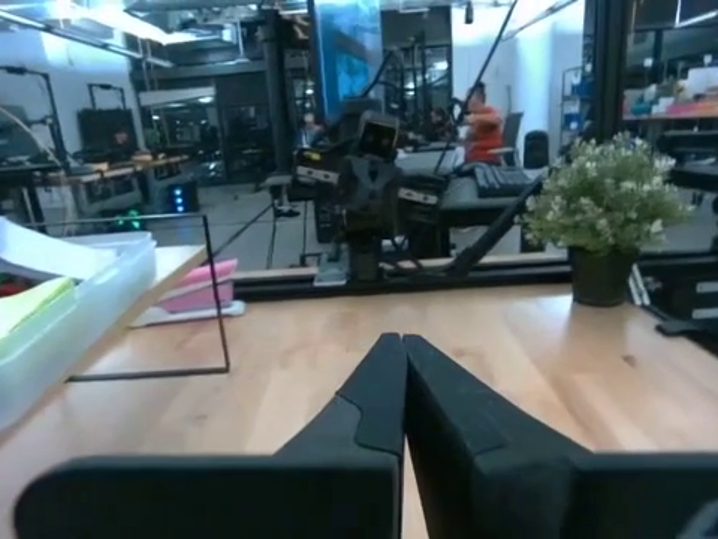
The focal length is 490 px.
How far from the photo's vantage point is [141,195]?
4.497m

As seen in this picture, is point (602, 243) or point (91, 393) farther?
point (602, 243)

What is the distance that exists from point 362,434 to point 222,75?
192.63 inches

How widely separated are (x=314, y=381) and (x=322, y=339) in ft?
0.340

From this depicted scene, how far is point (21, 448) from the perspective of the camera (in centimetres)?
42.6

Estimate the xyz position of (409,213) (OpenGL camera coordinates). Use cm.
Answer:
(6.2, 7.0, -60.4)

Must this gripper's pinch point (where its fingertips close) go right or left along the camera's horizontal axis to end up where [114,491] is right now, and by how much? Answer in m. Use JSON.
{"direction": "left", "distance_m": 0.029}

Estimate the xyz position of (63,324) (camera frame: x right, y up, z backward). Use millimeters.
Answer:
(-143, -26, -232)

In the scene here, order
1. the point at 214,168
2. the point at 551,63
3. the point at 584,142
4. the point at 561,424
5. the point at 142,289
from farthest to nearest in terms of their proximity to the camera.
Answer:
the point at 214,168 → the point at 551,63 → the point at 584,142 → the point at 561,424 → the point at 142,289

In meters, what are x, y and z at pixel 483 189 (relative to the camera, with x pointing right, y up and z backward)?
(0.294, 0.188, -1.143)

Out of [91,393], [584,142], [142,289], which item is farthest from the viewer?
[584,142]

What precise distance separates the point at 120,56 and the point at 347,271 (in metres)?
4.637

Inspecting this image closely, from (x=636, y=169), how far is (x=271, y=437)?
1.642ft

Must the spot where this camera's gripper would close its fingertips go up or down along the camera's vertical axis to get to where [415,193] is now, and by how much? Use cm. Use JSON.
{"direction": "up", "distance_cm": 11.3}

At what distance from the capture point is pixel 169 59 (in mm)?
4379

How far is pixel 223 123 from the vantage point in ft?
14.896

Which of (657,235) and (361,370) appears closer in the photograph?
(361,370)

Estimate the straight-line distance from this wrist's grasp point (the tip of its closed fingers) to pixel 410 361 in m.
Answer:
0.019

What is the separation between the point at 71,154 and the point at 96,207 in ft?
1.608

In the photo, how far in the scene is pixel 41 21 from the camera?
13.385ft

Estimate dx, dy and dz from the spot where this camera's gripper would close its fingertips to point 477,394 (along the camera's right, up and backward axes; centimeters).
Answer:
(0.8, 0.1, 3.4)

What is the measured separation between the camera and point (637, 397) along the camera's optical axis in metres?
0.434

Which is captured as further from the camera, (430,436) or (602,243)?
(602,243)

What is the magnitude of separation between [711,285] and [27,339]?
865 millimetres

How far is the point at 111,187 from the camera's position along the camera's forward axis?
4.347 metres

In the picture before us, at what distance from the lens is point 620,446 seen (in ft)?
1.215

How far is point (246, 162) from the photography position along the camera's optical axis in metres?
4.639
